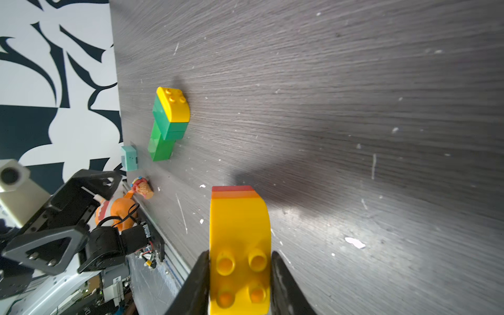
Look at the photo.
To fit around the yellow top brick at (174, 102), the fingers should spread 36mm.
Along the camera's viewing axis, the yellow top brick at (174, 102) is 269mm out.
